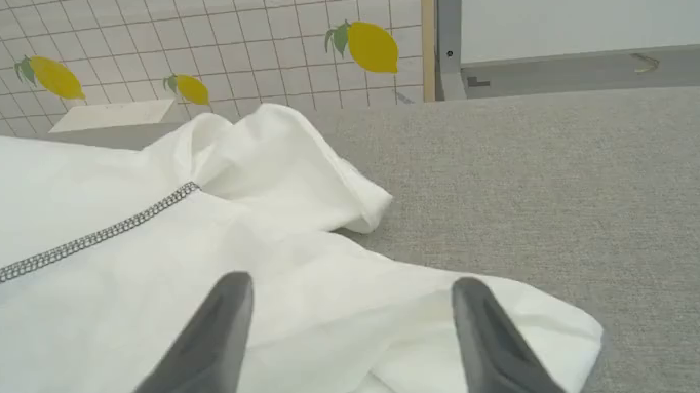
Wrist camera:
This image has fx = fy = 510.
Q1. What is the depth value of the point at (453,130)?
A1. approx. 13.9 in

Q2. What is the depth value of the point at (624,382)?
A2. approx. 7.7 in

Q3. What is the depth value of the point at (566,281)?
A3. approx. 9.2 in

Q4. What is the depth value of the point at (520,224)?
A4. approx. 10.5 in

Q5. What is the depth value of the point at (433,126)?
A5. approx. 14.2 in

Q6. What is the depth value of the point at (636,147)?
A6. approx. 12.4 in

